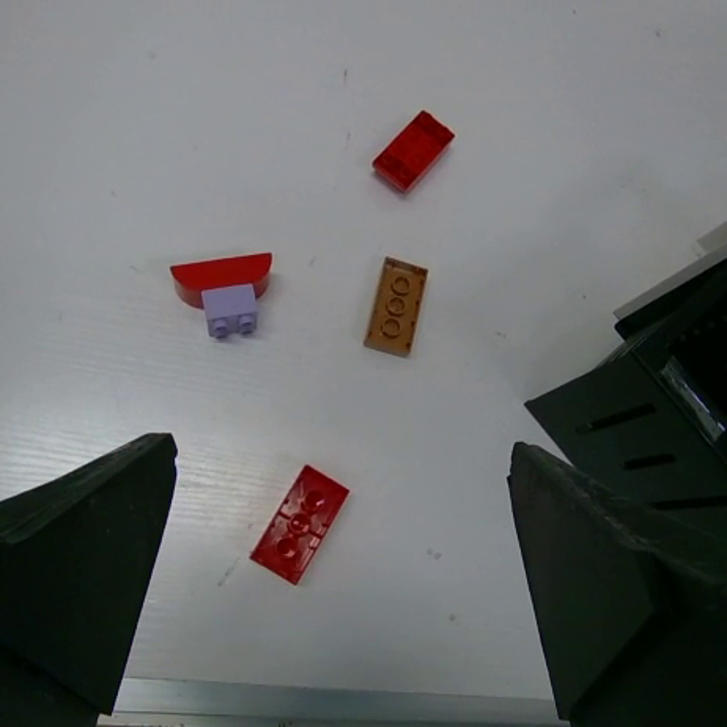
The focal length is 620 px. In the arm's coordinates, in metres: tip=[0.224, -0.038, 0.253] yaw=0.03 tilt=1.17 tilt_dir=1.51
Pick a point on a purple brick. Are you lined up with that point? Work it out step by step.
Purple brick: pixel (230, 310)
Spot straight below the gripper: (274, 516)
Offset right in the image: about -0.033 m
Offset up in the image: about 0.121 m
Image right, in the arm's axes = (cos(yaw), sin(yaw)) = (cos(0.03), sin(0.03)) = (1.000, 0.030)
Image up, in the arm's axes = (-sin(yaw), cos(yaw)) = (-0.030, 1.000)
Move = offset right * image right + offset up * image up = -0.033 * (1.000, 0.030) + 0.121 * (-0.030, 1.000) = (-0.037, 0.120) m
Goal = tip + move = (0.224, -0.038) + (-0.037, 0.120) = (0.187, 0.082) m
Length of the move = sqrt((-0.037)^2 + 0.120^2) = 0.126 m
Lined up (within 0.02 m)? 0.126 >= 0.02, so no
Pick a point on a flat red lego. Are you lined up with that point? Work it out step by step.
Flat red lego: pixel (299, 523)
Spot straight below the gripper: (274, 516)
Offset right in the image: about 0.015 m
Offset up in the image: about -0.003 m
Image right, in the arm's axes = (cos(yaw), sin(yaw)) = (cos(0.03), sin(0.03)) = (1.000, 0.030)
Image up, in the arm's axes = (-sin(yaw), cos(yaw)) = (-0.030, 1.000)
Move = offset right * image right + offset up * image up = 0.015 * (1.000, 0.030) + (-0.003) * (-0.030, 1.000) = (0.015, -0.003) m
Goal = tip + move = (0.224, -0.038) + (0.015, -0.003) = (0.239, -0.041) m
Length of the move = sqrt(0.015^2 + (-0.003)^2) = 0.015 m
Lined up (within 0.02 m)? 0.015 < 0.02, so yes
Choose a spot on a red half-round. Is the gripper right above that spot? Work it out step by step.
Red half-round: pixel (222, 277)
Spot straight below the gripper: (274, 516)
Offset right in the image: about -0.040 m
Offset up in the image: about 0.142 m
Image right, in the arm's axes = (cos(yaw), sin(yaw)) = (cos(0.03), sin(0.03)) = (1.000, 0.030)
Image up, in the arm's axes = (-sin(yaw), cos(yaw)) = (-0.030, 1.000)
Move = offset right * image right + offset up * image up = -0.040 * (1.000, 0.030) + 0.142 * (-0.030, 1.000) = (-0.044, 0.141) m
Goal = tip + move = (0.224, -0.038) + (-0.044, 0.141) = (0.180, 0.103) m
Length of the move = sqrt((-0.044)^2 + 0.141^2) = 0.148 m
Lined up (within 0.02 m)? 0.148 >= 0.02, so no
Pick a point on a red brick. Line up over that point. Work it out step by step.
Red brick: pixel (413, 150)
Spot straight below the gripper: (274, 516)
Offset right in the image: about 0.085 m
Offset up in the image: about 0.259 m
Image right, in the arm's axes = (cos(yaw), sin(yaw)) = (cos(0.03), sin(0.03)) = (1.000, 0.030)
Image up, in the arm's axes = (-sin(yaw), cos(yaw)) = (-0.030, 1.000)
Move = offset right * image right + offset up * image up = 0.085 * (1.000, 0.030) + 0.259 * (-0.030, 1.000) = (0.077, 0.262) m
Goal = tip + move = (0.224, -0.038) + (0.077, 0.262) = (0.301, 0.224) m
Length of the move = sqrt(0.077^2 + 0.262^2) = 0.273 m
Already lined up (within 0.02 m)? 0.273 >= 0.02, so no
